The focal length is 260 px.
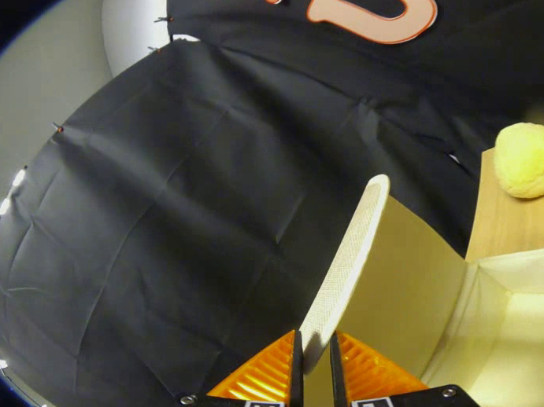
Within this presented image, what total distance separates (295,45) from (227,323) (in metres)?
0.97

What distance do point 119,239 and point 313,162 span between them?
613 mm

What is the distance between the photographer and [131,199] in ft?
2.16

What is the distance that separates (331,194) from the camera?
72.9cm

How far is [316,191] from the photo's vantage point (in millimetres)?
725

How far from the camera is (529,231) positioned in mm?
292

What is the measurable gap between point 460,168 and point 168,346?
1.13 meters

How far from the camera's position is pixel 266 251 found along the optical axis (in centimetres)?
66.4

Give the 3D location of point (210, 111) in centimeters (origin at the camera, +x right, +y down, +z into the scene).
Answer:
(-20.4, -33.9, 76.6)

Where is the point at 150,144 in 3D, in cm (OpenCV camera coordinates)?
(-37.4, -20.9, 71.2)

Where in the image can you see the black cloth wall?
[179, 208]

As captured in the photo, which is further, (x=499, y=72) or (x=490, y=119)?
(x=490, y=119)

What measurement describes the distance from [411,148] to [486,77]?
38.3cm

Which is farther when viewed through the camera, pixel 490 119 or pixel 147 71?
pixel 147 71

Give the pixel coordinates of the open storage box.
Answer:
(542, 326)

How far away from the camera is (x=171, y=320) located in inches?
22.86

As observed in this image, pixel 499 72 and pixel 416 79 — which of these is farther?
pixel 416 79

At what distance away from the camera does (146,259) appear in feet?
2.02

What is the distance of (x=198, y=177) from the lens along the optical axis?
2.301ft

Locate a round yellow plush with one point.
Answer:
[530,159]
